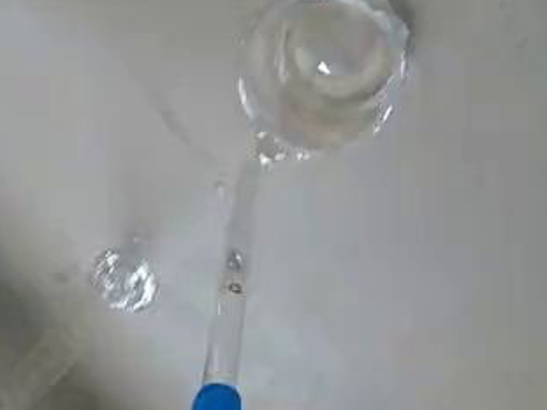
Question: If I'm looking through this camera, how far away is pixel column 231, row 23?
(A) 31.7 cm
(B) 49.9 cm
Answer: B

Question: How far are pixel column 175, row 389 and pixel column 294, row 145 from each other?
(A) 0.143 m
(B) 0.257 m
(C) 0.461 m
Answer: B

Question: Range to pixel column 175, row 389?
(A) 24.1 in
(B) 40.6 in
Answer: A

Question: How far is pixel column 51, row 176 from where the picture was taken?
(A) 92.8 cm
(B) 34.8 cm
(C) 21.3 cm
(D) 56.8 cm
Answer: D

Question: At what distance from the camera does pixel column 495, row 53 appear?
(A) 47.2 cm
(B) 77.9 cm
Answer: A

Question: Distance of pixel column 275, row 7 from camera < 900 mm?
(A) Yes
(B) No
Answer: A

